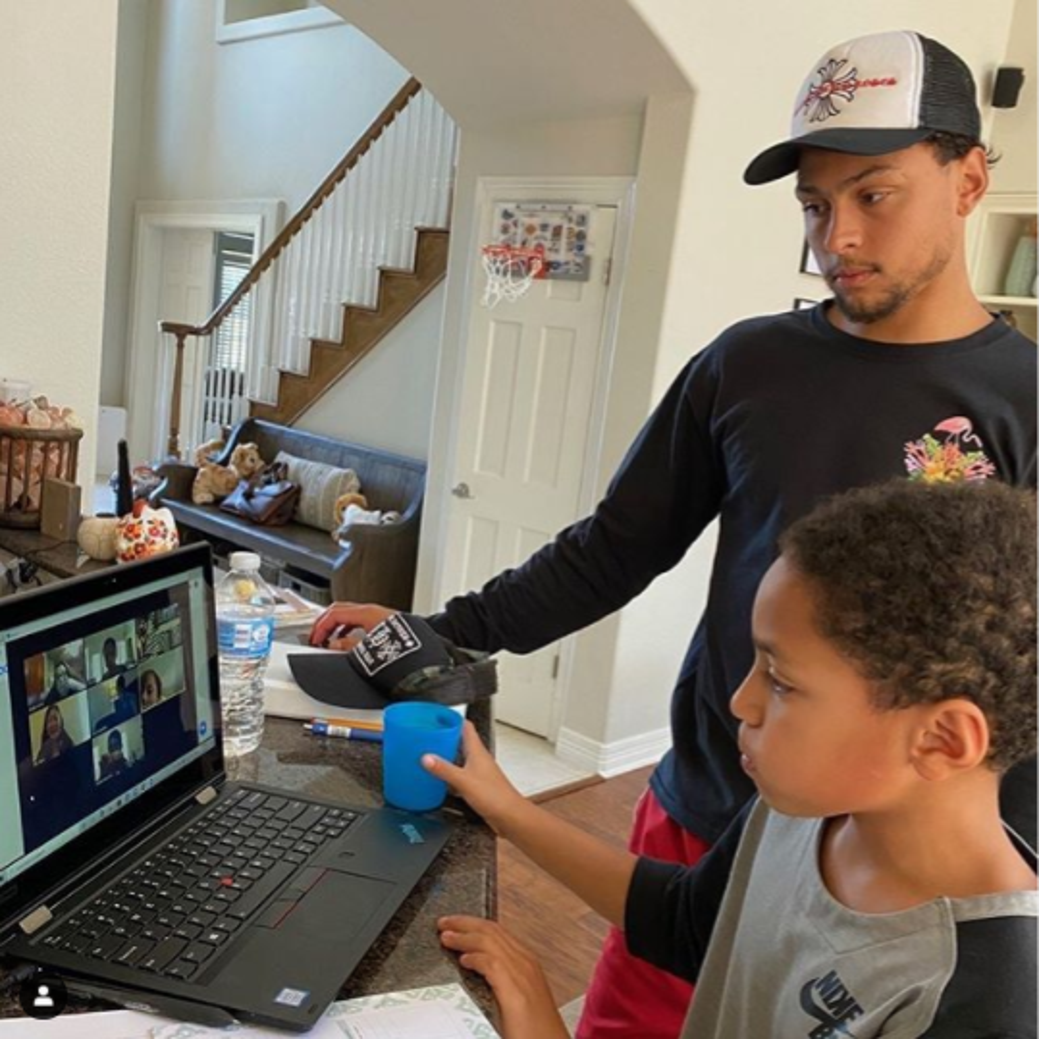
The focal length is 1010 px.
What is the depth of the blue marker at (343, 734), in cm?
125.6
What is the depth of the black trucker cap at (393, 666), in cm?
128.1
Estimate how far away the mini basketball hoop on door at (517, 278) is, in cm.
363.3
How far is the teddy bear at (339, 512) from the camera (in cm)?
495.7
